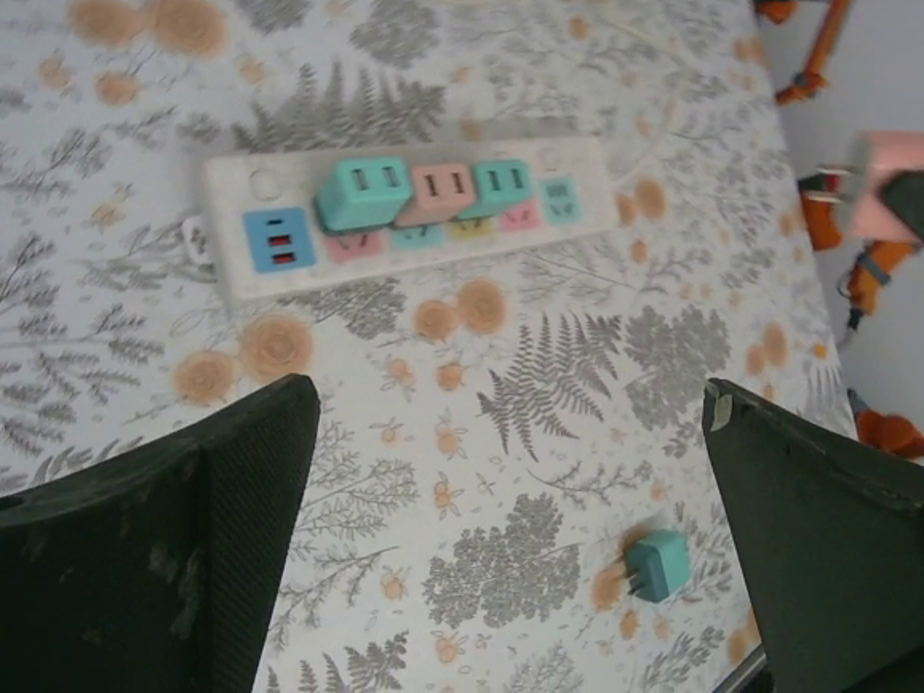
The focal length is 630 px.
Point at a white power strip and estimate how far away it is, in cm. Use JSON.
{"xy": [272, 188], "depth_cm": 34.4}
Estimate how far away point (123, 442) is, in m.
0.315
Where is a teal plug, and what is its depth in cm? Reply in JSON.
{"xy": [659, 557], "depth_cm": 48.1}
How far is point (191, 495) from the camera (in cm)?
9.1
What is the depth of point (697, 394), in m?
0.573
